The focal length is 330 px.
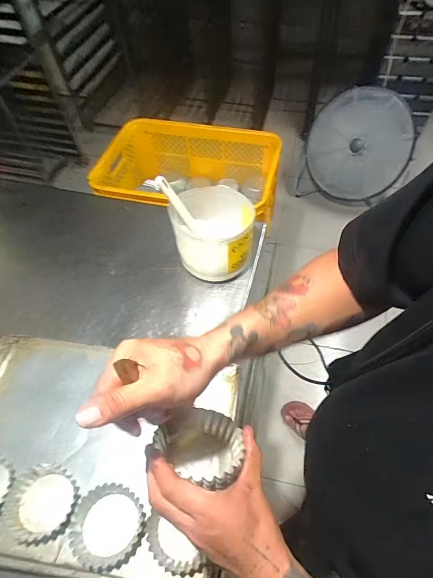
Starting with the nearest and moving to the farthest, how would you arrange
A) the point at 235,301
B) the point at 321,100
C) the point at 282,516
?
1. the point at 235,301
2. the point at 282,516
3. the point at 321,100

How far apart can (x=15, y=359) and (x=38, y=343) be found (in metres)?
0.048

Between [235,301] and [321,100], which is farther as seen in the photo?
[321,100]

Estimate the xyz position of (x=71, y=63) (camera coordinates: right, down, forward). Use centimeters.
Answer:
(-94.0, -145.4, 233.5)

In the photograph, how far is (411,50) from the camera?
6.148 feet

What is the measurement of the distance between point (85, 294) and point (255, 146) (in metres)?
0.695

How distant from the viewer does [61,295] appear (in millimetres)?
764

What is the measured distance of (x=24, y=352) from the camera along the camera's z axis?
0.653 metres

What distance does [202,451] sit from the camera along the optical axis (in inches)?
15.06

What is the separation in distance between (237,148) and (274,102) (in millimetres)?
1519

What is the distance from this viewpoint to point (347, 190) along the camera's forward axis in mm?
1809

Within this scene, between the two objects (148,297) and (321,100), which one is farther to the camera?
(321,100)

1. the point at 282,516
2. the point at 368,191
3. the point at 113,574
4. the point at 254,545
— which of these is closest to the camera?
the point at 254,545

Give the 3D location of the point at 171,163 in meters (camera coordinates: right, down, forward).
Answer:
(-0.153, -0.434, 1.206)

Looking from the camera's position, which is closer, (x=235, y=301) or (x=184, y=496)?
(x=184, y=496)

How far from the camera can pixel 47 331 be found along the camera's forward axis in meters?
0.714

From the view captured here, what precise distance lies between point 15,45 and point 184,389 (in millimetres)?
2179

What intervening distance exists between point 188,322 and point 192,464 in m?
0.370

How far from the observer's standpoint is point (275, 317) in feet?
1.137

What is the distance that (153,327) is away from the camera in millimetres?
706

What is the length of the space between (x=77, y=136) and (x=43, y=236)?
1909 millimetres

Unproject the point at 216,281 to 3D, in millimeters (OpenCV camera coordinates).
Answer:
(2, -15, 762)

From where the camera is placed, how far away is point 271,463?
123.4 centimetres
